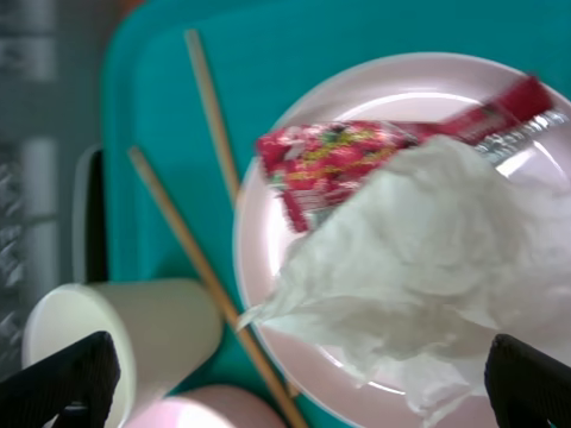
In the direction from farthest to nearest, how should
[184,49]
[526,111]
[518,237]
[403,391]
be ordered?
[184,49] → [403,391] → [518,237] → [526,111]

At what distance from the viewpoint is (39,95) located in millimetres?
241

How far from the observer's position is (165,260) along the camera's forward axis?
0.27m

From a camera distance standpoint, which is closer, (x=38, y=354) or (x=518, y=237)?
(x=518, y=237)

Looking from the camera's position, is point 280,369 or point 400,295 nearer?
point 400,295

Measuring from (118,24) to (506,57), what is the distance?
260 mm

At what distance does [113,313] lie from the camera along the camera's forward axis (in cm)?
17.7

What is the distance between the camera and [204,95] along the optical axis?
25.1cm

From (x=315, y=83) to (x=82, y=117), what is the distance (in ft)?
0.53

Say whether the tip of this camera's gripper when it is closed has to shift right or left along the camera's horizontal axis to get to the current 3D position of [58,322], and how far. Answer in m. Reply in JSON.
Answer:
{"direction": "left", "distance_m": 0.117}

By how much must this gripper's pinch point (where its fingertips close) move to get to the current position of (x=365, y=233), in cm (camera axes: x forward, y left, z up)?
(7.0, -3.1, 2.6)

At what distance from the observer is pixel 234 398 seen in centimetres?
22.1

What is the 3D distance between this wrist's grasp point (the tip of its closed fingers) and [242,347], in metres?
0.16

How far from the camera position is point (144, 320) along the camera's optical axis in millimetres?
189

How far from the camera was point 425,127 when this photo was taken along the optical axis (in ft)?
0.55

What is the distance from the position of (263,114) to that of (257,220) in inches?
2.60

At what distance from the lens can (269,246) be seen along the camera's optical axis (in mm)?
222

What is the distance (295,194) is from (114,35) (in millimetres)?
181

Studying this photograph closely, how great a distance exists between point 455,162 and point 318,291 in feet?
0.26

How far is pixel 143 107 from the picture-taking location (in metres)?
0.28

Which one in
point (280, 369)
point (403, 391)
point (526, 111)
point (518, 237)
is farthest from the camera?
point (280, 369)

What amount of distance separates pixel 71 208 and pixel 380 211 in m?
0.20

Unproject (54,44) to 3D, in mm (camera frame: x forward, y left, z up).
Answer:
(250, 148, 108)

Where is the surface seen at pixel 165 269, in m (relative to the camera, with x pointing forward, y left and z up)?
(0.272, 0.083, -0.038)

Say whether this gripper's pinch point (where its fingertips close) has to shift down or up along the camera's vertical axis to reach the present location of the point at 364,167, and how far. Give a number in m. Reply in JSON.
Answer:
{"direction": "up", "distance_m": 0.057}

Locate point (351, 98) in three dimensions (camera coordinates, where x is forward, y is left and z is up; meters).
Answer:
(0.197, -0.034, 0.060)

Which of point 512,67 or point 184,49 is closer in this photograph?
point 512,67
